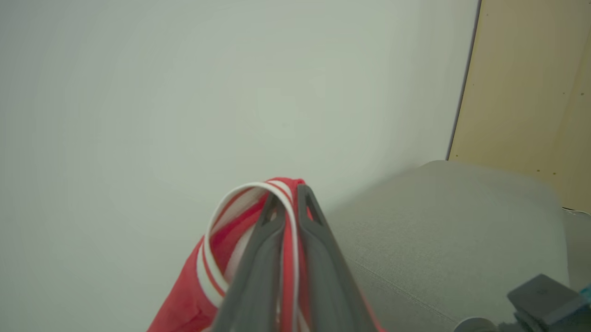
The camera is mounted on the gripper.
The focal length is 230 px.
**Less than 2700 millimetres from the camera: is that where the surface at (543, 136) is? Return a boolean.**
True

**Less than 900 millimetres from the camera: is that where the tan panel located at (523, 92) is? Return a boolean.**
False

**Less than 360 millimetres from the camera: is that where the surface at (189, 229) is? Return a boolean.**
False

